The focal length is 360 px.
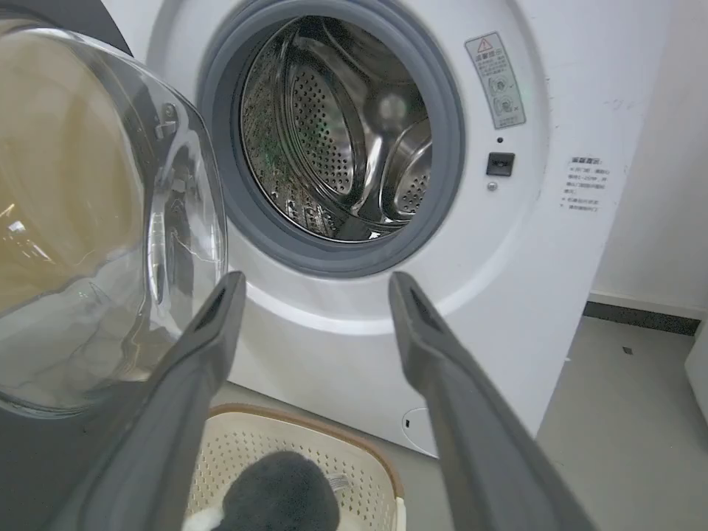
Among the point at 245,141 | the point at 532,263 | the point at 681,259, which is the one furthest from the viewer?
the point at 681,259

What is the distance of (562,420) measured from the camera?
678 millimetres

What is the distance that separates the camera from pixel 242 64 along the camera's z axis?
0.425m

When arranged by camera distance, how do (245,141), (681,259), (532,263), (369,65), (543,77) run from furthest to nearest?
(681,259) → (369,65) → (245,141) → (532,263) → (543,77)

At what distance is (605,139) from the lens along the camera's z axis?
30.5cm

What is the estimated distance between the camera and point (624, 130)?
298 millimetres

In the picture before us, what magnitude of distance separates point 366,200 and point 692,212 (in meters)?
0.625

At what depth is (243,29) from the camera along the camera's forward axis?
0.376 meters

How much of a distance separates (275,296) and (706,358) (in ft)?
2.484

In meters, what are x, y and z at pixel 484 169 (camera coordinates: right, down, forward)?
(0.125, -0.093, 0.366)

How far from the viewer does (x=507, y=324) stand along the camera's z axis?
0.418m

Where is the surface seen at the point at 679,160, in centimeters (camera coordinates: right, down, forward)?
(59.5, -19.3, 70.8)

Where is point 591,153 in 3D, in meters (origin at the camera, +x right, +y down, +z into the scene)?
(0.192, -0.091, 0.313)

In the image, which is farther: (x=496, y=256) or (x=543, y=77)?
(x=496, y=256)

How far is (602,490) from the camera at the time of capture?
0.570 metres

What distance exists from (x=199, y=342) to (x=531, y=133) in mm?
345

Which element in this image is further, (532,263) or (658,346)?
(658,346)

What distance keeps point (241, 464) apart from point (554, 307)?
0.476 metres

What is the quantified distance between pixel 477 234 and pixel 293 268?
0.814 ft

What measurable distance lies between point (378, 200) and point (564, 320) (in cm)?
50.3

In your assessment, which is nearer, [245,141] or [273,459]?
[273,459]

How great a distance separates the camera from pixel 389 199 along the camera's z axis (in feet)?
2.673

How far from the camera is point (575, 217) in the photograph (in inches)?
13.40
